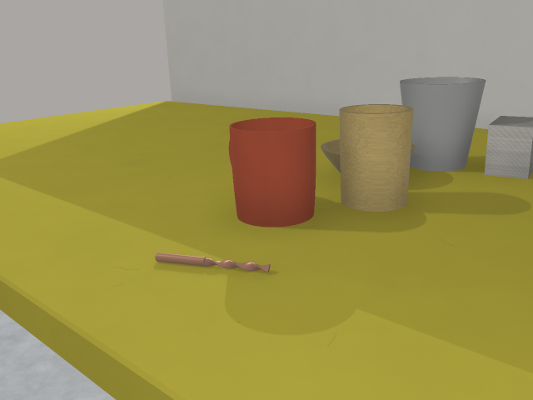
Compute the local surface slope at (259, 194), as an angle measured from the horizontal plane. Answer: roughly 88°
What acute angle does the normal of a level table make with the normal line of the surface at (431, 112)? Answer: roughly 82°
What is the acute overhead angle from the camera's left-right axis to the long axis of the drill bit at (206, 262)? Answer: roughly 18°
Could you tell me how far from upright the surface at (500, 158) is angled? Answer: roughly 0°
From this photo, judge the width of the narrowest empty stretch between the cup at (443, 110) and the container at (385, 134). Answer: roughly 8.4 cm
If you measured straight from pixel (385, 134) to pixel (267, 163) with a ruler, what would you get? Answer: roughly 10.1 cm
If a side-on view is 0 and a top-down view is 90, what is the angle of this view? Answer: roughly 17°
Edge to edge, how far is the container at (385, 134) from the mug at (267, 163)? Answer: roughly 2.6 cm
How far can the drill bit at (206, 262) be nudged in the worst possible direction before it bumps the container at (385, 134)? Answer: roughly 13.9 cm
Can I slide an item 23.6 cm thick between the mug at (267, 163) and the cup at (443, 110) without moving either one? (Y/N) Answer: N
